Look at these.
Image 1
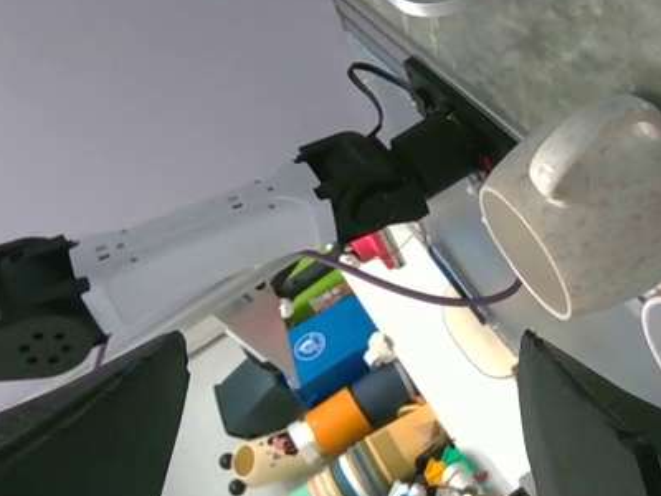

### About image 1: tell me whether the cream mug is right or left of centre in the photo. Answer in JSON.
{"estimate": "right"}

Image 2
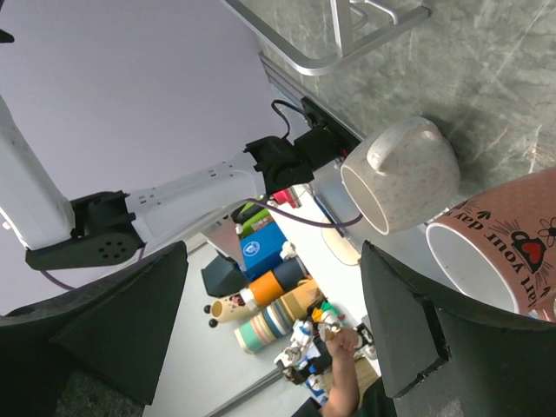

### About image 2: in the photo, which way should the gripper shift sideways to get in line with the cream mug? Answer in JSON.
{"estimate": "right"}

